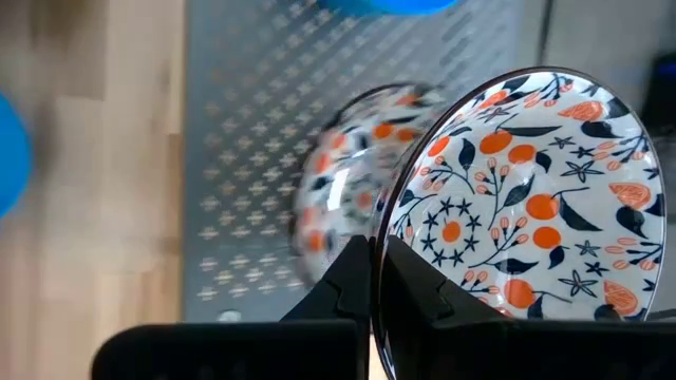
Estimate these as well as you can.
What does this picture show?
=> A black gripper holds a white bowl with an orange and dark floral pattern, with a similar bowl on a grey patterned surface behind it.
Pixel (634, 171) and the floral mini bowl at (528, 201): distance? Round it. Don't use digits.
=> Four centimetres
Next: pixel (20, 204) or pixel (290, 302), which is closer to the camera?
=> Pixel (20, 204)
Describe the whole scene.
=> A black gripper at the bottom of the view grips the rim of a patterned bowl, and another bowl with similar decoration sits behind it. Below them is a grey surface with rows of small light marks, next to a light wood surface on the left. Parts of bright blue objects show at the left and top edges.
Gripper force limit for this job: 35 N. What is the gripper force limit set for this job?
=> The gripper force limit is 35 N.
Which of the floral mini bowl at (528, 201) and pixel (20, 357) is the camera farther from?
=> Pixel (20, 357)
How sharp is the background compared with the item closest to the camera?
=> The background is blurry, while the closest item is much sharper.
